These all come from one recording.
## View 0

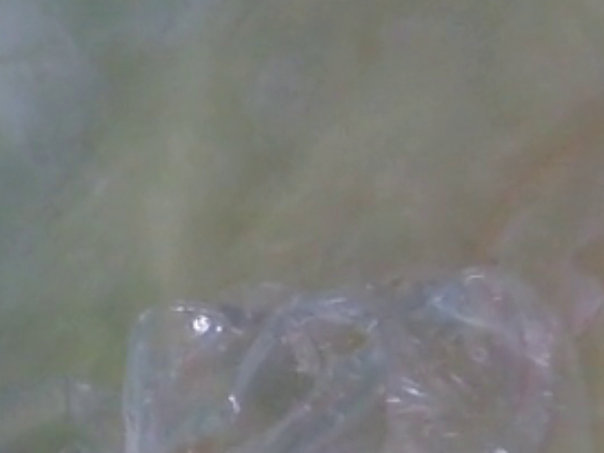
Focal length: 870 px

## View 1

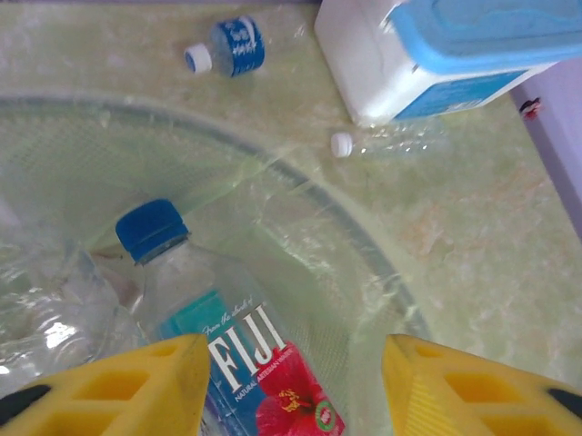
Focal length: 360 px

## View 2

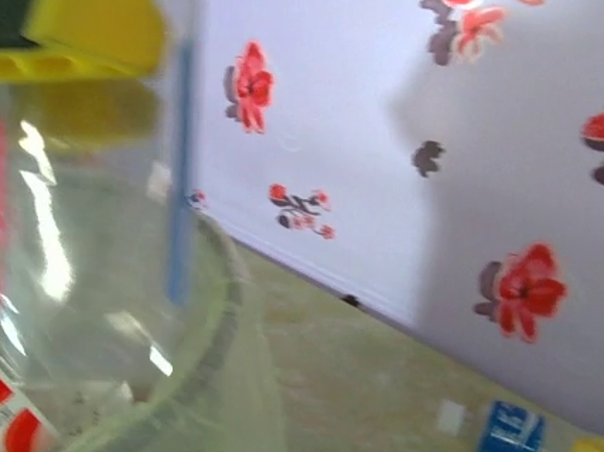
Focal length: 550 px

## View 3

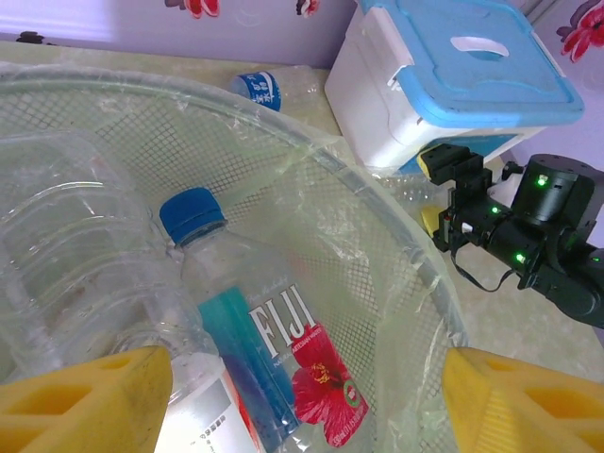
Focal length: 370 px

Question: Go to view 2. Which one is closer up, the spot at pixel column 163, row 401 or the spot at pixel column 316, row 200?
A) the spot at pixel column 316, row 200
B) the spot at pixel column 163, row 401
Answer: B

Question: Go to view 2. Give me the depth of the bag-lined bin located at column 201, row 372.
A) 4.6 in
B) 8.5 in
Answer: B

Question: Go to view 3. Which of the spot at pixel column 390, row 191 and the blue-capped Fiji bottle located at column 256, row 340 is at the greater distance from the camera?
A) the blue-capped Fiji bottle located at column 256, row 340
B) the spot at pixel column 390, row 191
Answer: B

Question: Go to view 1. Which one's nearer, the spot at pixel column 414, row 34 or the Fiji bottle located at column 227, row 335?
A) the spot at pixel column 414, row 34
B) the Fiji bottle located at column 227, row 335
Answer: B

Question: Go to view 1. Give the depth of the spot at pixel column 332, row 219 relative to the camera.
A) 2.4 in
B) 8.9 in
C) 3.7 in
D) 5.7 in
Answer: D

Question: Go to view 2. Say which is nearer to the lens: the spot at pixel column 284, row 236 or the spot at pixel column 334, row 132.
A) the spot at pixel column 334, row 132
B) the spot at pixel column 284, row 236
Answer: A

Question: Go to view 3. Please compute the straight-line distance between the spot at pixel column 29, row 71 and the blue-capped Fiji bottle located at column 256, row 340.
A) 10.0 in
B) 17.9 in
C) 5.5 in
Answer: C

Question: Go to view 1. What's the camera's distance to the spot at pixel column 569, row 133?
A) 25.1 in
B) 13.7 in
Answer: A

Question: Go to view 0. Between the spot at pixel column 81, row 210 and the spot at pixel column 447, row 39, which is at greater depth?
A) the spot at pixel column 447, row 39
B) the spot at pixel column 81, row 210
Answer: B

